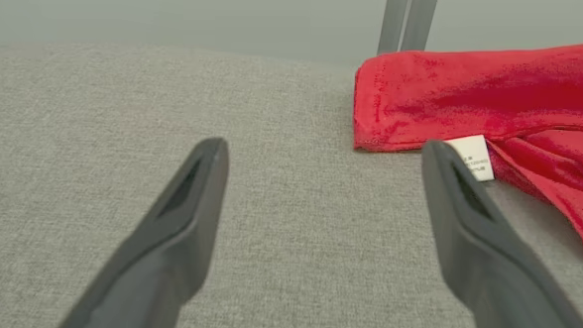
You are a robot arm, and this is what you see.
[request] Is pixel <553, 322> less than 1 inch out from the lens? Write 1 for yes and 0 for no.
[reply] 0
[request] What's the range from the camera to pixel <150, 152>? Roughly is fine.
[reply] 12 inches.
[request] Which is further off, pixel <152, 72> or pixel <510, 143>?
[reply] Pixel <152, 72>.
[request] Find the distance between pixel <382, 198> and the camera. Roughly is fine.
[reply] 11 inches.
[request] What's the range from the camera to pixel <292, 168>? Roughly is fine.
[reply] 12 inches.
[request] Please determine how far apart pixel <150, 152> and pixel <292, 168> are. Roughly is fine.
[reply] 3 inches.
[request] How far does the camera sit from pixel <334, 130>? Roughly is fine.
[reply] 13 inches.
